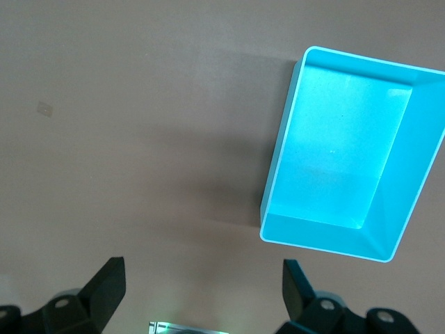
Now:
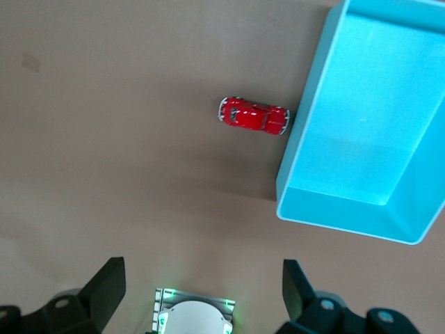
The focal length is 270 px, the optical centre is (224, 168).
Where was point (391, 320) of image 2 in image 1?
on the gripper
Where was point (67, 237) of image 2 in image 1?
[64, 270]
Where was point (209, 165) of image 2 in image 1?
[199, 196]
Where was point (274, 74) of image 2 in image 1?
[254, 115]
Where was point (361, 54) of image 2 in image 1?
[325, 98]
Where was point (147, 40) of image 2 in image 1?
[145, 89]
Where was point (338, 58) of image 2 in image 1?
[306, 101]
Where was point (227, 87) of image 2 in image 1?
[214, 127]
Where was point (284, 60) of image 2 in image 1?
[261, 103]
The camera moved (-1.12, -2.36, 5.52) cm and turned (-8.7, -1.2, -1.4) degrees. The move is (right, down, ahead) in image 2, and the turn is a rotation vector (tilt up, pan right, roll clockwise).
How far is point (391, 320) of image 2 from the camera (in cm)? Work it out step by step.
In image 1: it moves with the camera, so can't triangulate
Depth ~ 9.3 cm
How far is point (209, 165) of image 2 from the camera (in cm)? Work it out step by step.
In image 1: (199, 196)
Lens distortion: small
Corrected for the turn = (199, 196) rotated by (8.7, 1.2, 1.4) degrees = (205, 154)
Parallax in y = 154 - 165 = -11 px
Pixels from centre = 154 - 168 = -14 px
Depth = (focal length * move down - pixels from centre * move ahead) / parallax = (270 * (-2.36) - (-14) * 5.52) / (-11) = (-637.2 - (-77.28)) / (-11) = -559.92 / (-11) = 50.9 cm
